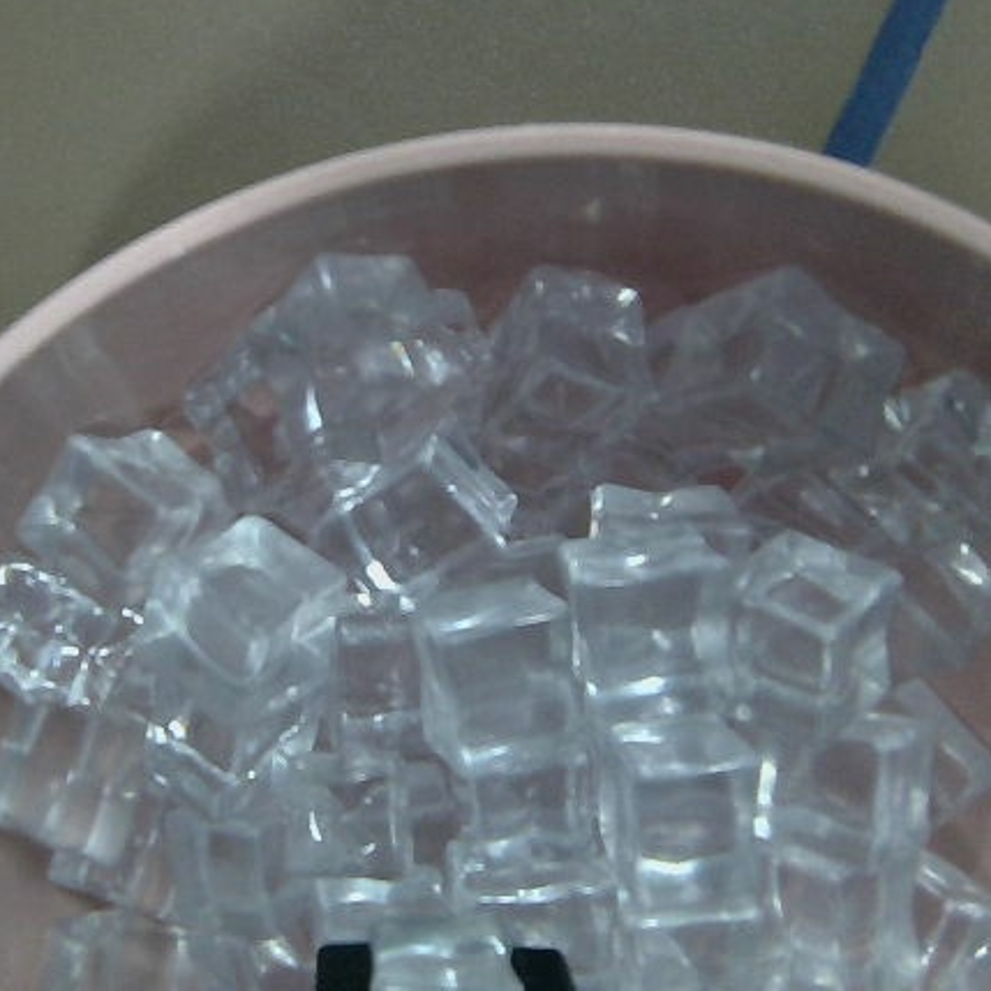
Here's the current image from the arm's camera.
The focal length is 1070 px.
<question>Moving sideways at a steady speed, the ice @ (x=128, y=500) would exit the picture quickest by heading which way, left or right?</question>
<answer>left</answer>
<question>After a pan to centre the ice that goes twice as far as needed, on which side of centre does the ice end up, right or left?</question>
<answer>right</answer>
